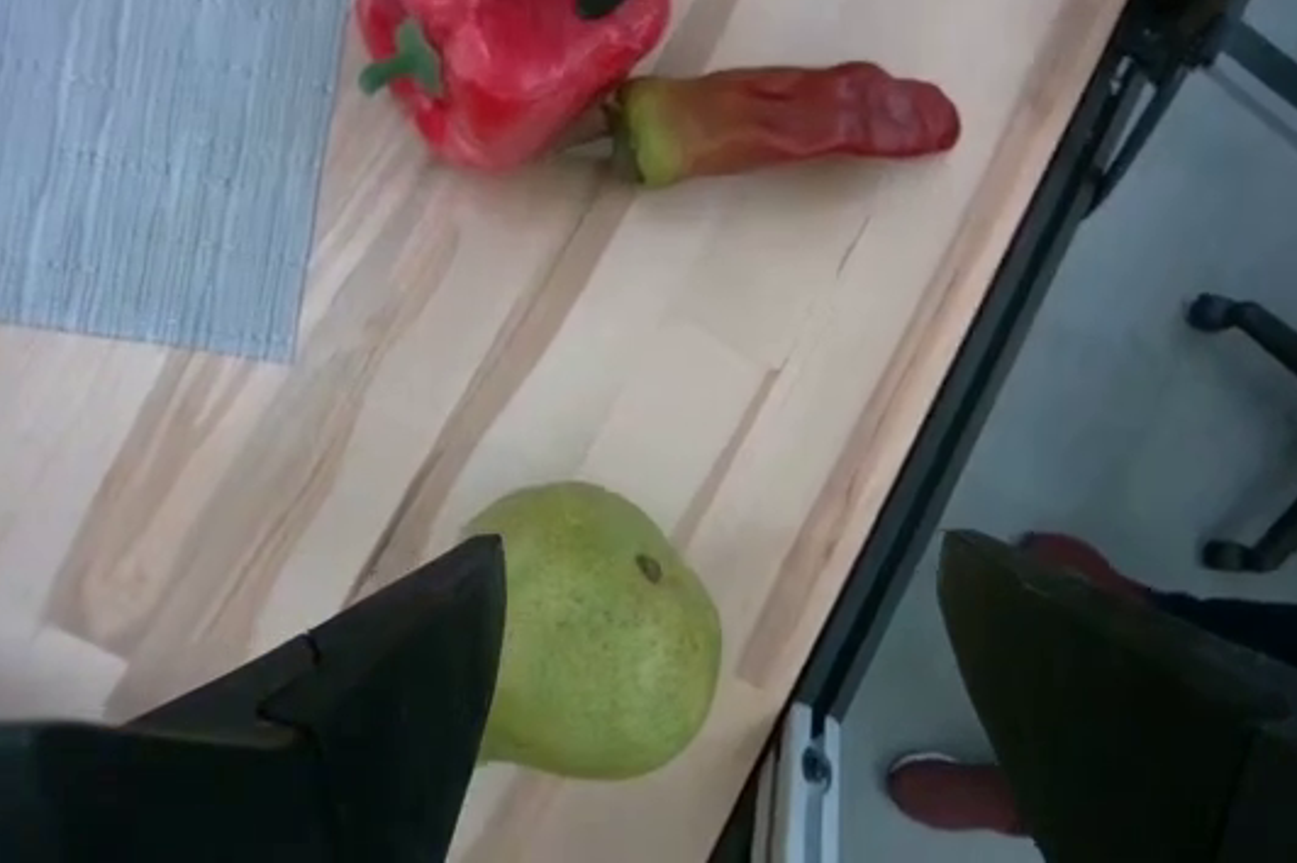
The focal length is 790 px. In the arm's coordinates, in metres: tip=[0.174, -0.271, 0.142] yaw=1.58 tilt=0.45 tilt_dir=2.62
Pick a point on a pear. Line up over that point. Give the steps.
Pear: pixel (583, 635)
Spot straight below the gripper: (600, 517)
Gap right in the image ≈ -0.007 m
Gap up in the image ≈ -0.027 m
Image right, in the arm's axes = (cos(yaw), sin(yaw)) = (cos(1.58), sin(1.58)) = (-0.009, 1.000)
Image up, in the arm's axes = (-sin(yaw), cos(yaw)) = (-1.000, -0.009)
Move = gap right × image right + gap up × image up = -0.007 × (-0.009, 1.000) + (-0.027) × (-1.000, -0.009) = (0.027, -0.007) m
New position = tip + move = (0.174, -0.271) + (0.027, -0.007) = (0.201, -0.278) m
Distance to move = √(0.027² + (-0.007)²) = 0.028 m
Lined up before the move (within 0.02 m)? 0.028 ≥ 0.02, so no
